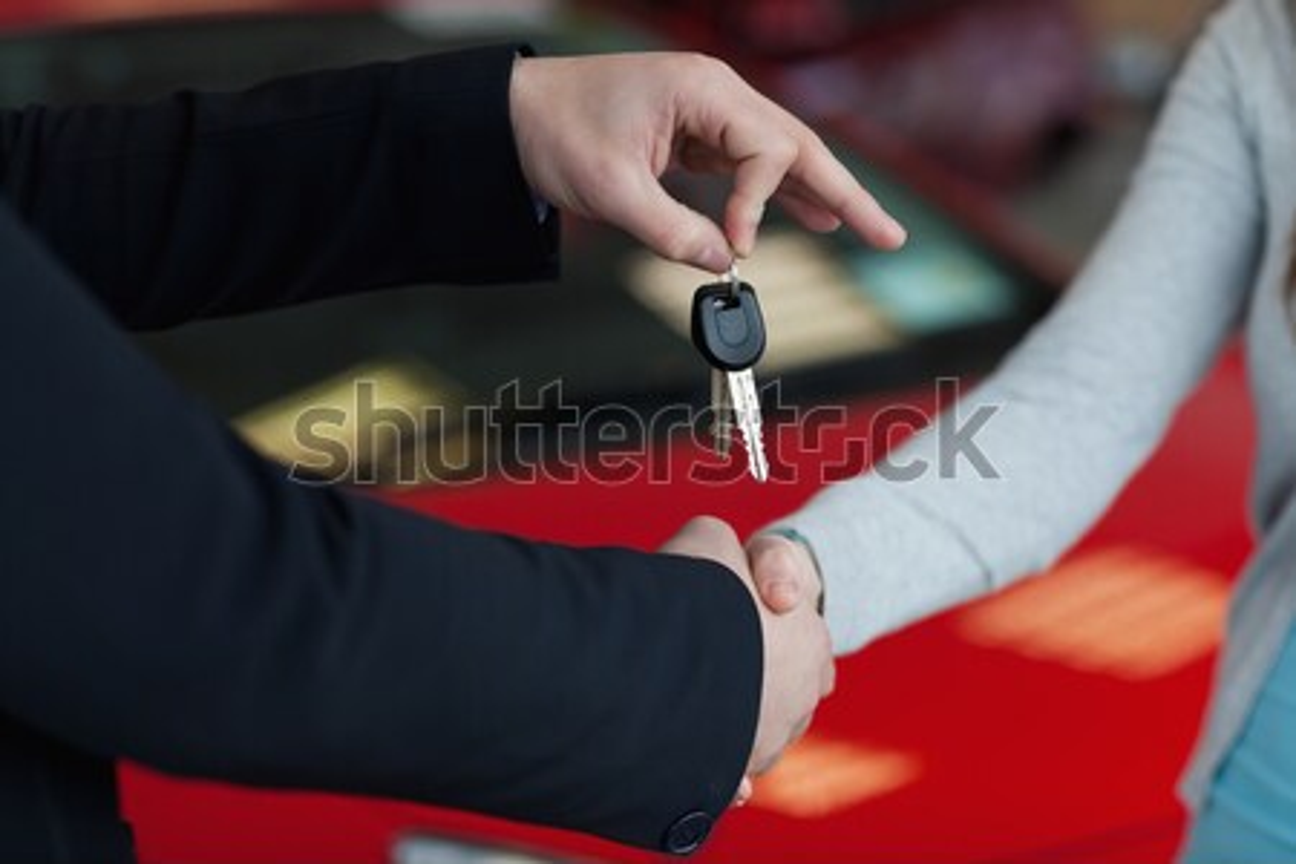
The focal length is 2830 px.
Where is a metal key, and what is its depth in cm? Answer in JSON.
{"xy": [732, 361], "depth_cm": 105.9}
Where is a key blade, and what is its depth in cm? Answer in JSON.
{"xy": [750, 421], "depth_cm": 108.1}
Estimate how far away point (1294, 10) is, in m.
1.247
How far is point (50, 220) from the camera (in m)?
1.094
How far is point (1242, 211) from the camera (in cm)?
125.7
